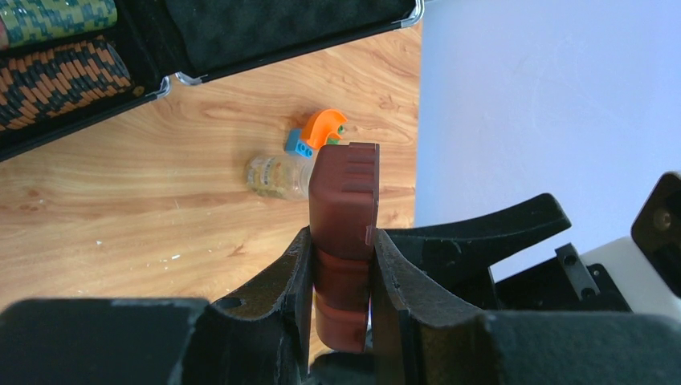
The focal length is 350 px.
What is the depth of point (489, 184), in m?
0.776
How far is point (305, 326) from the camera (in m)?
0.096
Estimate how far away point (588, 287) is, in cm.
16.5
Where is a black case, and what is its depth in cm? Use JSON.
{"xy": [148, 36], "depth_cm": 26.9}
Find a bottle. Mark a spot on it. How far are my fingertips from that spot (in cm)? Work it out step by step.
Where the fingertips would meet: pixel (343, 236), depth ≈ 14.9 cm
Bottle: pixel (277, 174), depth ≈ 37.4 cm
Ahead = object depth - fingertip depth = 37.4 - 14.9 = 22.5 cm
Right of the fingertips ≈ -7.3 cm
Down from the fingertips ≈ -4.0 cm
Distance = √(ahead² + right² + down²) = √(22.5² + (-7.3)² + (-4.0)²) = 24.0 cm
